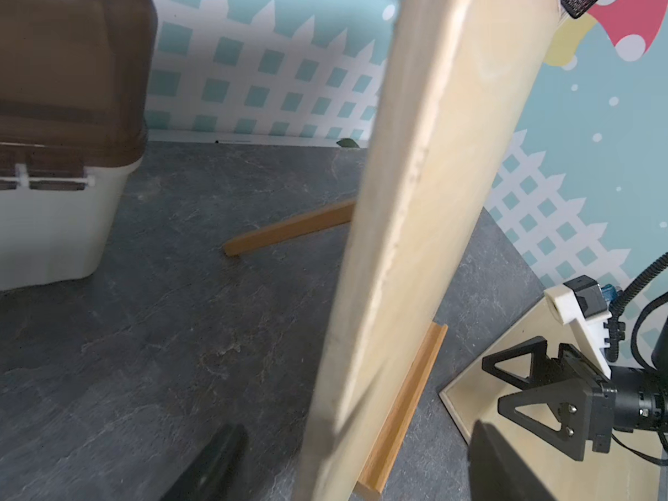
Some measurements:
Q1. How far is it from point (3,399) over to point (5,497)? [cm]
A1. Roughly 5.0 cm.

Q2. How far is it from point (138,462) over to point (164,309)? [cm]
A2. Roughly 10.4 cm.

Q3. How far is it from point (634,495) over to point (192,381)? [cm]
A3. Roughly 61.9 cm.

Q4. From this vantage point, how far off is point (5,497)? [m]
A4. It's roughly 0.213 m from the lens.

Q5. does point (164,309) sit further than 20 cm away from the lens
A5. yes

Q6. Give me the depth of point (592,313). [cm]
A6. The depth is 33.7 cm.

